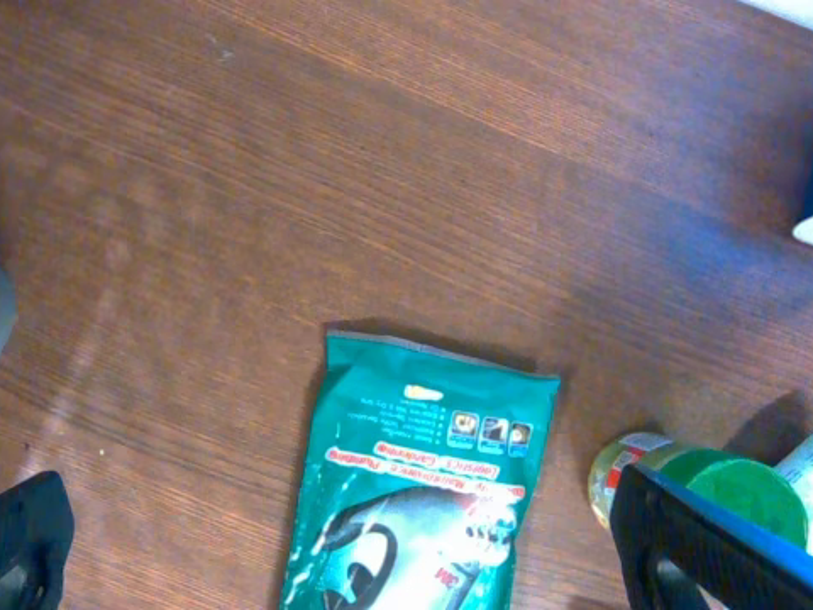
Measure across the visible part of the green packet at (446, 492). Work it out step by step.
True size ≈ 12.9 cm
Edges: (305, 467), (527, 507)
Size in the image = √((527 - 305)² + (507 - 467)²) = 226 px
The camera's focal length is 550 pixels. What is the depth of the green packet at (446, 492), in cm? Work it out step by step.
Depth = focal length × true size / size in the image = 550 × 12.9 / 226 = 31.4 cm
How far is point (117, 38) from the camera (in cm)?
34.8
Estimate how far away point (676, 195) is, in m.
0.357
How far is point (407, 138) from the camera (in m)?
0.352
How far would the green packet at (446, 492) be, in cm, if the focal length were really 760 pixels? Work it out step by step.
Depth = focal length × true size / size in the image = 760 × 12.9 / 226 = 43.4 cm
